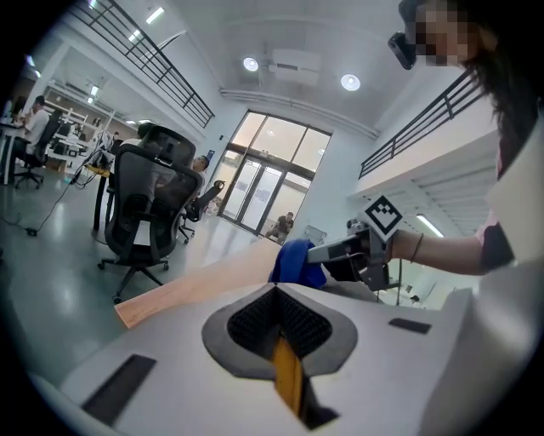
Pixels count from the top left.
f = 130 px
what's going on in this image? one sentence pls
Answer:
A fisheye camera on a gripper looks across a wooden table where a person on the right holds a device with a black and white marker next to some blue fabric, with office chairs and seated people in the background.
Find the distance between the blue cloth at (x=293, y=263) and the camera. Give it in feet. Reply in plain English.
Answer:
The estimated depth of the blue cloth at (x=293, y=263) from the camera is 0.7 feet.
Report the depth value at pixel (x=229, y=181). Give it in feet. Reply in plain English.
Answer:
The depth at pixel (x=229, y=181) is 15.1 feet.
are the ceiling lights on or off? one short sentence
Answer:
The ceiling lights are on.
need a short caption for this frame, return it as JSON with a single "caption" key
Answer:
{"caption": "Wide-angle gripper view of a person working at a table in a bright, high-ceilinged office"}
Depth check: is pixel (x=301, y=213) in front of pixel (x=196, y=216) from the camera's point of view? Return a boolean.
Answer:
False
